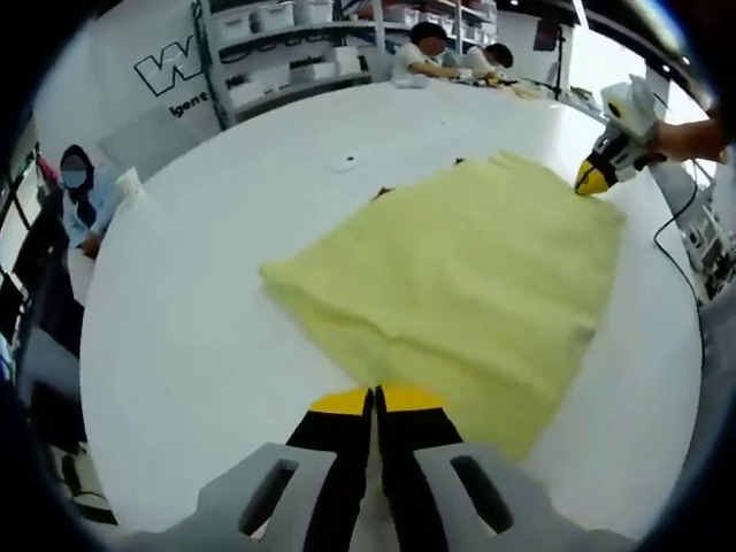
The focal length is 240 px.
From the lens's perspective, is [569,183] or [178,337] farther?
[569,183]

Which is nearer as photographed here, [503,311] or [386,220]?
[503,311]

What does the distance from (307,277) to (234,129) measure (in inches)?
27.43

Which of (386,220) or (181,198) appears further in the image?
(181,198)

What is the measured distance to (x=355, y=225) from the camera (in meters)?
0.202

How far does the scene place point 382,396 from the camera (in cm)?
9.6

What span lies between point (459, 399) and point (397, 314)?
2.48 inches

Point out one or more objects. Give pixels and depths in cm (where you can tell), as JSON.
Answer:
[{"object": "white table", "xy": [207, 299], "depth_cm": 17.1}, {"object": "cloth", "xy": [506, 253], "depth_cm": 17.3}, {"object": "seated person", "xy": [81, 206]}, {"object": "yellow garment", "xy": [460, 288], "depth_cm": 15.6}]

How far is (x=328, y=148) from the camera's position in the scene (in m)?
0.328

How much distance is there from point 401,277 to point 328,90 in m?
2.684

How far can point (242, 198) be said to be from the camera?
264mm

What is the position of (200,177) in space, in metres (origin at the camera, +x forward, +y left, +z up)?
(0.344, 0.318, 0.182)

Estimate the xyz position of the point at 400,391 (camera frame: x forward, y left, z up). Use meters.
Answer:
(0.098, -0.012, -0.051)

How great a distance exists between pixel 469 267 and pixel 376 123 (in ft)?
1.192

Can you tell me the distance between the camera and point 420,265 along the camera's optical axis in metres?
0.171

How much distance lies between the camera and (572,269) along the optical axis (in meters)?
0.156

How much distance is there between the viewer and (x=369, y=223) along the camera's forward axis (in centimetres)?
20.2

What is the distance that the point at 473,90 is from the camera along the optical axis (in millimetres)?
725
